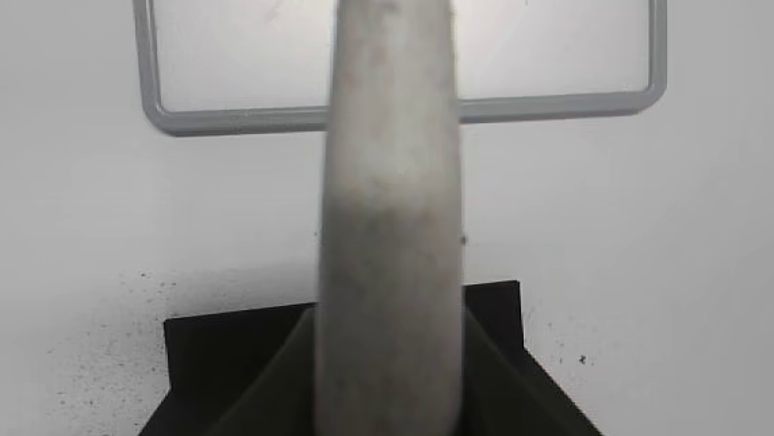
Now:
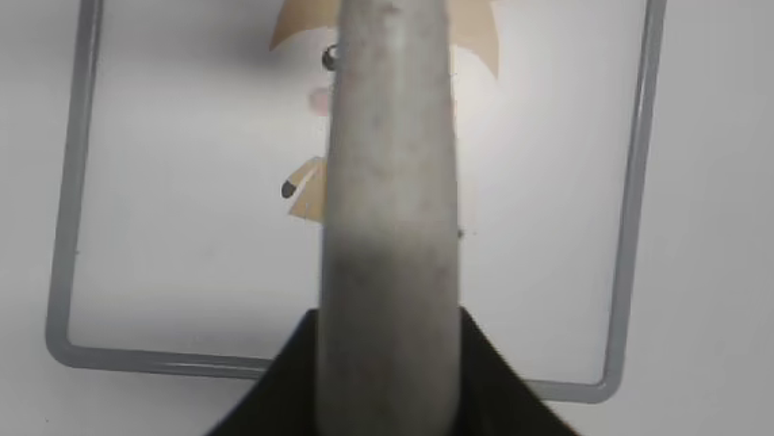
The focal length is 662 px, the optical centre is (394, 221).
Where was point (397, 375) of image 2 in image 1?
moved
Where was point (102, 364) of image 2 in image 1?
[194, 127]
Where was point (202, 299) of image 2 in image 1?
[271, 57]
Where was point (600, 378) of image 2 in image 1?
[646, 84]
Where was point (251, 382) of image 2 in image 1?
[326, 132]
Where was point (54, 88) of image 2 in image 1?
out of view
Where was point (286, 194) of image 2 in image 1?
out of view
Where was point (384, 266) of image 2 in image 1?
moved
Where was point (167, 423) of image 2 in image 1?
[259, 176]
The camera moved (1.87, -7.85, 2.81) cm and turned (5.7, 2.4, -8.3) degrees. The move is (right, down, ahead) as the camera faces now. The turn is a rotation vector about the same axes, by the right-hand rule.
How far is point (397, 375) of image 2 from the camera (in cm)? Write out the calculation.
Same point in image 1: it moved, so can't triangulate
Depth by eye ≈ 7.6 cm
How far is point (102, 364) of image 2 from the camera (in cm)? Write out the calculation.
Same point in image 1: (194, 127)
Lens distortion: small
Without the rotation = (194, 127) rotated by (-5.7, -2.4, 8.3) degrees = (177, 163)
Disparity in y = 163 - 364 = -201 px
Pixels from centre = 163 - 221 = -58 px
Depth = (focal length × move down - pixels from centre × move ahead) / disparity = (662 × (-7.85) - (-58) × 2.81) / (-201) = (-5196.7 - (-162.98)) / (-201) = -5033.72 / (-201) = 25.0 cm
